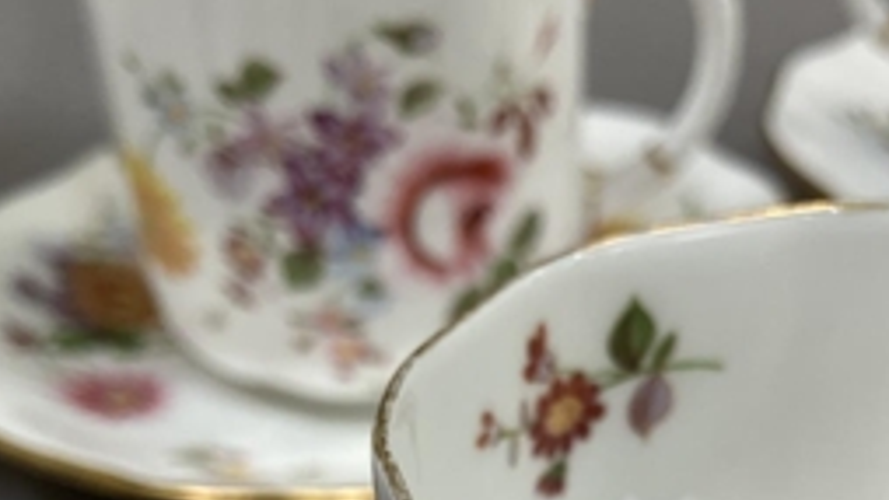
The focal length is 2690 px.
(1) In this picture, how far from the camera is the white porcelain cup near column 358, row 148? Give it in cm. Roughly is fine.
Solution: 38 cm
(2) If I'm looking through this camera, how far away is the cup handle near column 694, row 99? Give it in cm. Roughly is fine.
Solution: 42 cm
